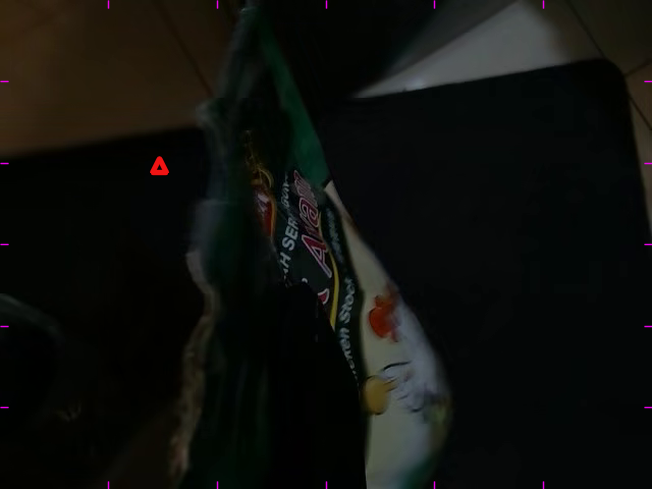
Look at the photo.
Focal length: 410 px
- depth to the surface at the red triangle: 0.65 meters
